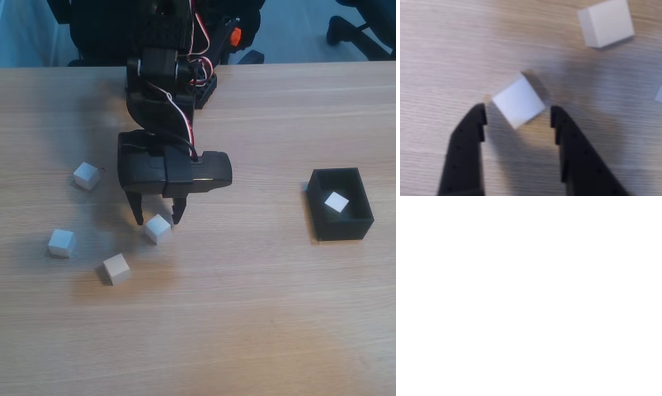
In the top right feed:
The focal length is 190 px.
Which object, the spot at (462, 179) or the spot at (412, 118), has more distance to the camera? spot at (412, 118)
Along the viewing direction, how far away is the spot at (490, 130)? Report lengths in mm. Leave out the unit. 141
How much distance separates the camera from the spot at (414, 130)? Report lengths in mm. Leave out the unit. 132
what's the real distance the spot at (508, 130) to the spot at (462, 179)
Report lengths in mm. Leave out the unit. 78
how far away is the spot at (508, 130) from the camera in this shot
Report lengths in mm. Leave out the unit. 142
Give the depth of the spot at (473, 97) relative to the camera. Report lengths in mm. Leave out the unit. 134
